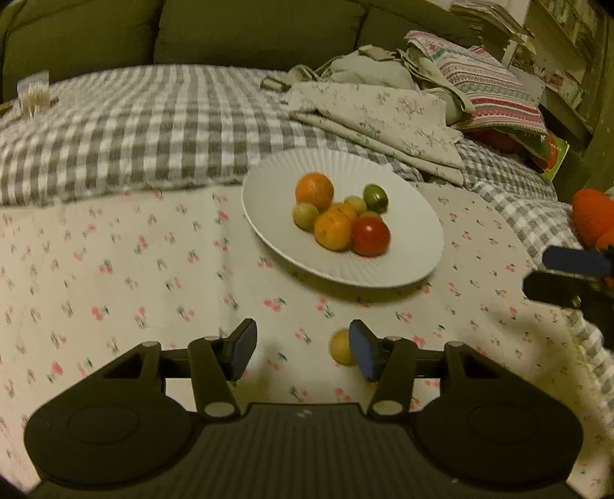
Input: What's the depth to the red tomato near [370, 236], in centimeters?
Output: It's 25.4 centimeters away.
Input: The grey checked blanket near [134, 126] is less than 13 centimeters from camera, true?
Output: no
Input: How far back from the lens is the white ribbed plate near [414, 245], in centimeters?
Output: It's about 27.9 centimeters away.
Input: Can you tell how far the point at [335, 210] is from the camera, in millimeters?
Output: About 260 millimeters from the camera.
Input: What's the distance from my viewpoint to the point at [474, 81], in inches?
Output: Depth: 18.4 inches.
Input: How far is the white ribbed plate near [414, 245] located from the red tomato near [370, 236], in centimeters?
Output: It comes to 5.9 centimeters.
